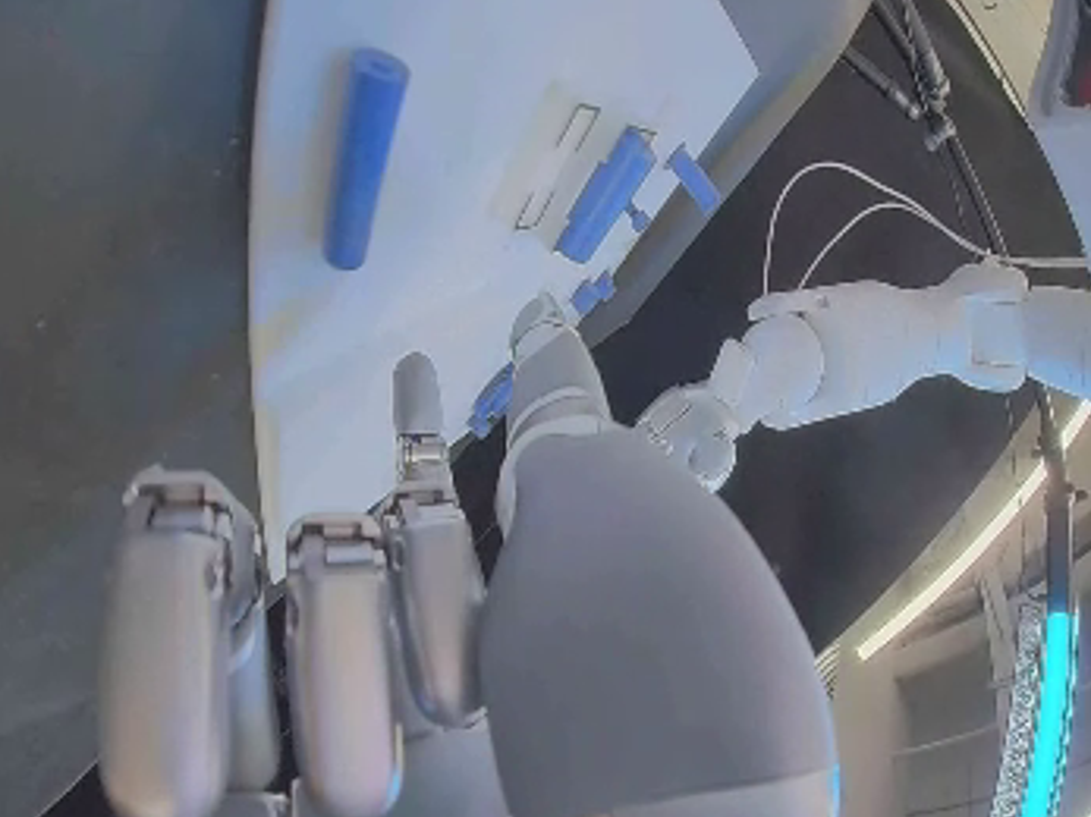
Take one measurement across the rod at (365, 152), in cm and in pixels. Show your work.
Real size ≈ 4.9 cm
Edges: (345, 269), (382, 53)
Apparent size = √((382 − 345)² + (269 − 53)²) = 219 px
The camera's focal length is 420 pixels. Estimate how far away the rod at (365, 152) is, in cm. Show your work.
Distance from the camera = focal length × real size ÷ apparent size = 420 × 4.9 ÷ 219 = 9.4 cm
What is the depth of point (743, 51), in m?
0.214
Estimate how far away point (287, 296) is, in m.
0.122
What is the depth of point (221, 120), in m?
0.068
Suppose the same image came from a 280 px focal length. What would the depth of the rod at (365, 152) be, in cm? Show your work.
Distance from the camera = focal length × real size ÷ apparent size = 280 × 4.9 ÷ 219 = 6.3 cm
